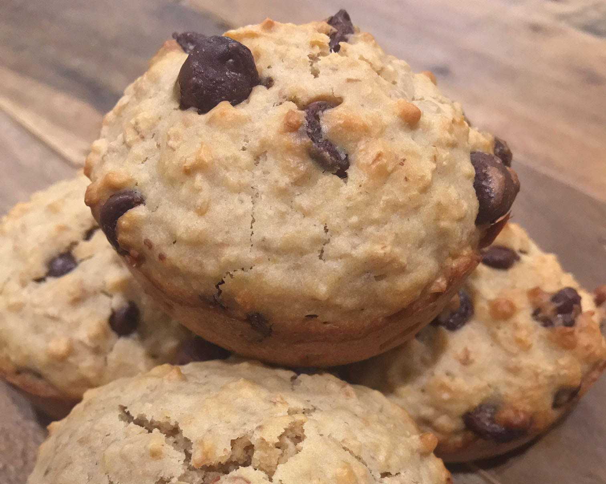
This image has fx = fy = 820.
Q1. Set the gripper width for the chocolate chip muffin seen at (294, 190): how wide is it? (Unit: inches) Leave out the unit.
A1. 2.7

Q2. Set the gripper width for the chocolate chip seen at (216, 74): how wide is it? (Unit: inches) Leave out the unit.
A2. 0.5

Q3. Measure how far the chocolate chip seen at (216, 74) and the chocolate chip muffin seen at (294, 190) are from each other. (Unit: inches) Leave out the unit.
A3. 0.9

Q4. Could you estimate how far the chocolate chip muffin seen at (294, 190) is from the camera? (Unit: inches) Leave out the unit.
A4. 5.3

